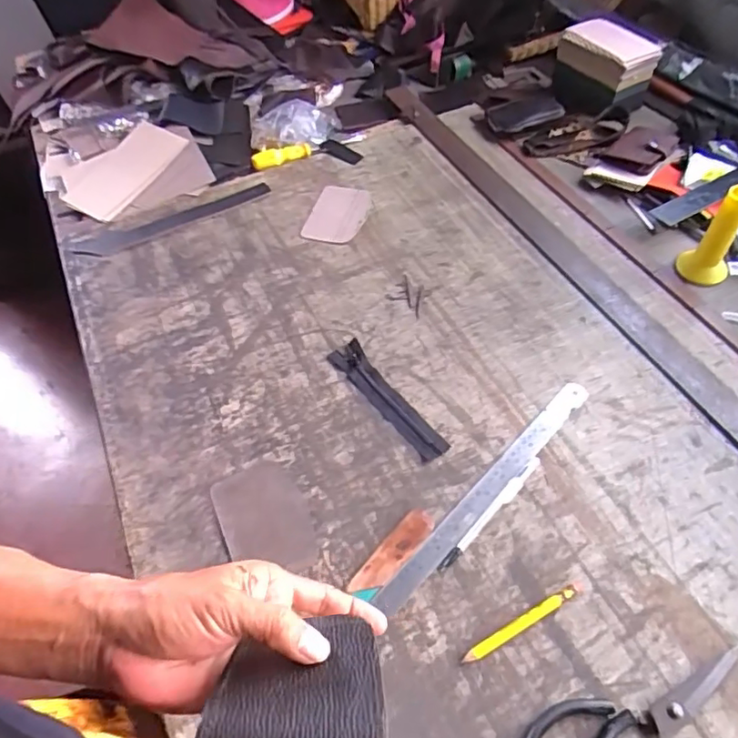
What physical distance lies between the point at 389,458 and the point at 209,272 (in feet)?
1.29

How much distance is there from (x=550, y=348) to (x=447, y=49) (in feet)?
2.65

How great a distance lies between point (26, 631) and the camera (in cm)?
29.5

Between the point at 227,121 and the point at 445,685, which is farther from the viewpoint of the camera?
the point at 227,121

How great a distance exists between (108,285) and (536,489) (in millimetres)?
638

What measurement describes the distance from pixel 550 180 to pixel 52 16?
5.409ft

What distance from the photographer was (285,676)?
29.0cm

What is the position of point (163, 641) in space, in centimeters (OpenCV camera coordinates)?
(-10.3, 13.6, 28.4)

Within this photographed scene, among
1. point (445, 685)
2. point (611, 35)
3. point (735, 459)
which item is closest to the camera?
point (445, 685)

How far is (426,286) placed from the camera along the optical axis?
2.547 ft

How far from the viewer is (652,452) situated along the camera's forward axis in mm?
610

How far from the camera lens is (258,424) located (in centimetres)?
65.2

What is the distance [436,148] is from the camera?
0.99m

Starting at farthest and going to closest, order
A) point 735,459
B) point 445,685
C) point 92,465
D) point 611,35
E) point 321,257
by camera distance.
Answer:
point 92,465 > point 611,35 > point 321,257 > point 735,459 > point 445,685

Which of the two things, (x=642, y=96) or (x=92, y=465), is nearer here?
(x=642, y=96)

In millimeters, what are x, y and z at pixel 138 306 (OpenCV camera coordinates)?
(-316, -86, 781)

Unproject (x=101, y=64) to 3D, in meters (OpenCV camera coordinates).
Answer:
(-0.540, -0.616, 1.147)

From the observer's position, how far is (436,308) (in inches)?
29.60

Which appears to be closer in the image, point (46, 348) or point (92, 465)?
point (92, 465)

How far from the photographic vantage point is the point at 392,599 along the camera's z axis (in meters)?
0.53

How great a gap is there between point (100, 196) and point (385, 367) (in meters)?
0.61

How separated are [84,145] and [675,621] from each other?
46.43 inches

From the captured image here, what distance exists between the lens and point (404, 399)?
2.189 ft
